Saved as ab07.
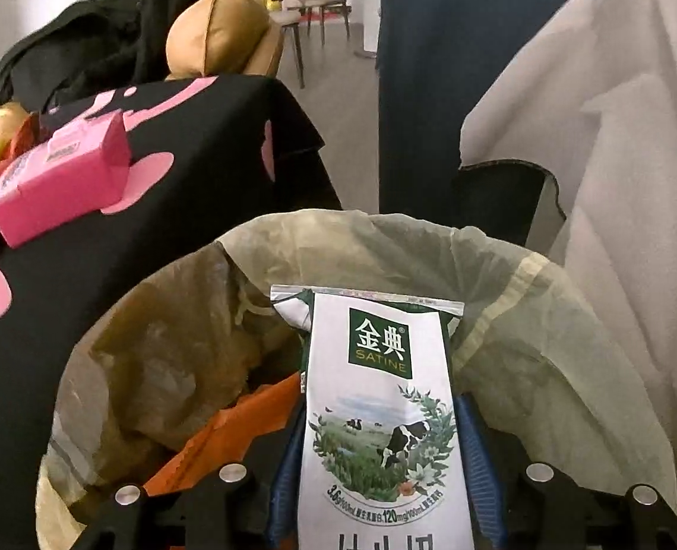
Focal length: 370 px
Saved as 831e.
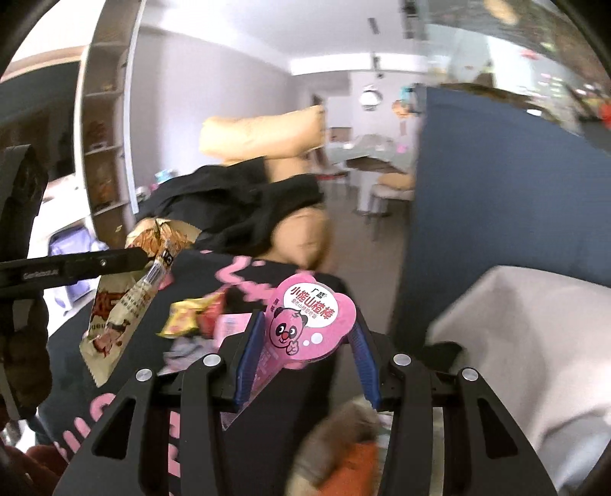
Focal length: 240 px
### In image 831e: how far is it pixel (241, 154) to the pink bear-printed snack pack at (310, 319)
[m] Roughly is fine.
1.11 m

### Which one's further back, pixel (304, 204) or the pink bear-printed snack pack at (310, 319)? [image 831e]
pixel (304, 204)

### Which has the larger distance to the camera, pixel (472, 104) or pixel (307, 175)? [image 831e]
pixel (307, 175)

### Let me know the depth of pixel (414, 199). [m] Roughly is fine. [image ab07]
0.38 m

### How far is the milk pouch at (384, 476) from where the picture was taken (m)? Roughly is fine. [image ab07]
0.09 m

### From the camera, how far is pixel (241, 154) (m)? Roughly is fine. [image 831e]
1.04 m

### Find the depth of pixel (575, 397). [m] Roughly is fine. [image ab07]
0.10 m

